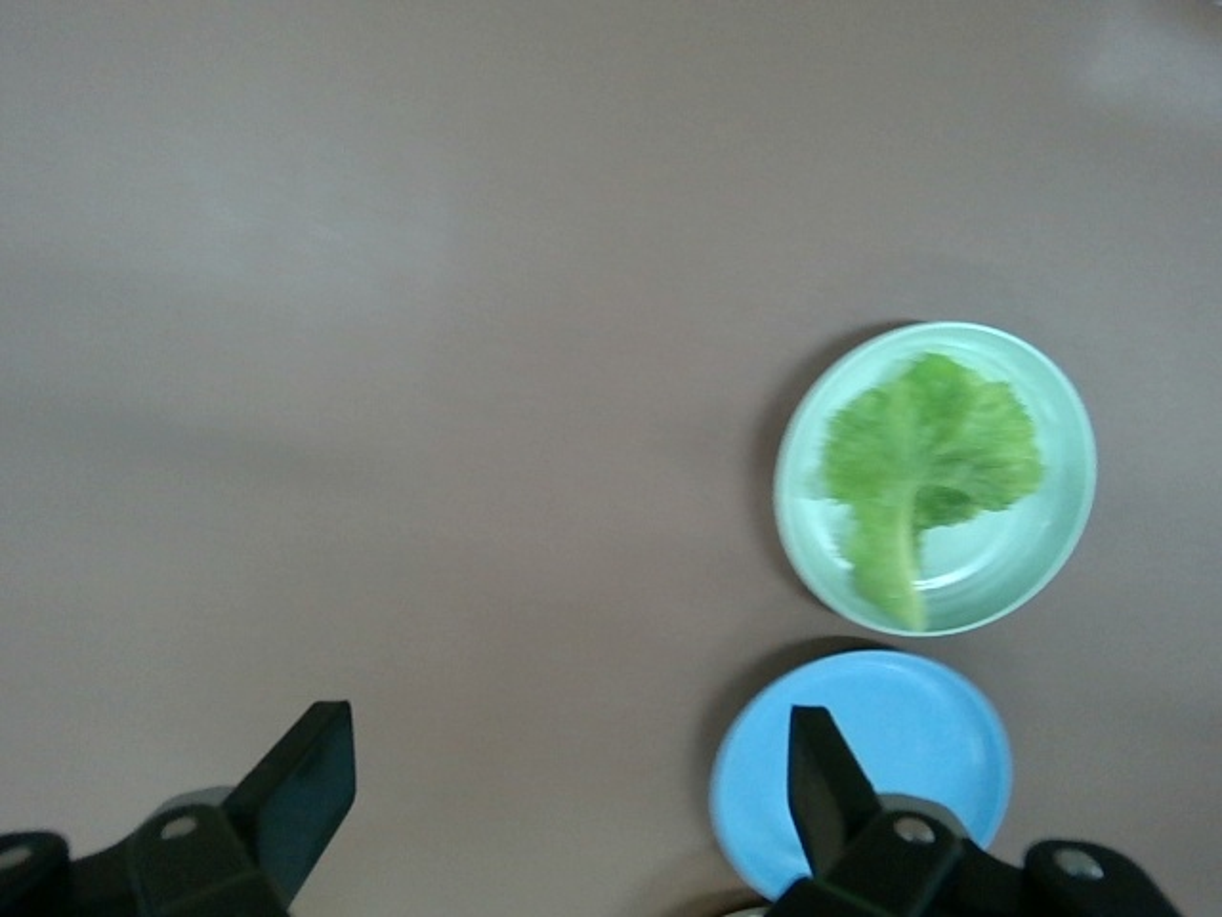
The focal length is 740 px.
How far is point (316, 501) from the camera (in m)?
0.47
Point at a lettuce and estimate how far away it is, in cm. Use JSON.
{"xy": [930, 449], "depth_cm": 45.6}
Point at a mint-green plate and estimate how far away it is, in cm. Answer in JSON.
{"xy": [986, 564], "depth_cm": 48.4}
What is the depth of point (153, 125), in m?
0.43
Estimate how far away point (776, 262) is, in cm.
45.2
